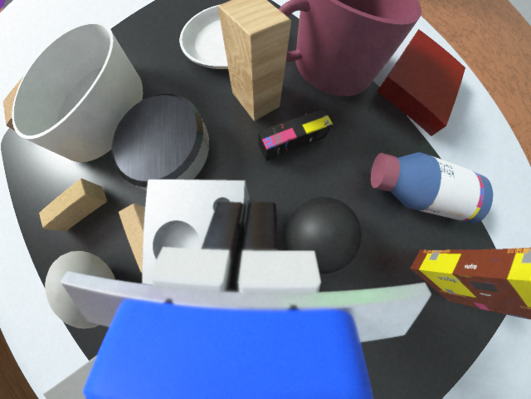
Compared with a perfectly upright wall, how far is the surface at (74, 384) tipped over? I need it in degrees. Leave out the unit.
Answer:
90
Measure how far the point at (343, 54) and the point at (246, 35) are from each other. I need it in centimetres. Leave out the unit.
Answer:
9.0
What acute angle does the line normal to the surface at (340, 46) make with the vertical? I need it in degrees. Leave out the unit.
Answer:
88
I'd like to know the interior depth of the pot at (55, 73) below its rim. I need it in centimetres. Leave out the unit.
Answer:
7.2
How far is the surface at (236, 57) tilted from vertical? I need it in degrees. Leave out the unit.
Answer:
0
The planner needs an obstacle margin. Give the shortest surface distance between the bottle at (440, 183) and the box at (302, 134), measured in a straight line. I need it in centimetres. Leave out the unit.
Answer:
4.7
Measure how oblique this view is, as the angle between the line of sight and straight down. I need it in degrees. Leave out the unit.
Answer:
10
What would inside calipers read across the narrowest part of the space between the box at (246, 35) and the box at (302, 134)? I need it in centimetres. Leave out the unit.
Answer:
2.4
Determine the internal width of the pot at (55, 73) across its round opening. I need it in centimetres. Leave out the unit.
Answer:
12.5
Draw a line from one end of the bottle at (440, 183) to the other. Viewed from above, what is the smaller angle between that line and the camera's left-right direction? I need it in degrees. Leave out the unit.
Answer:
11
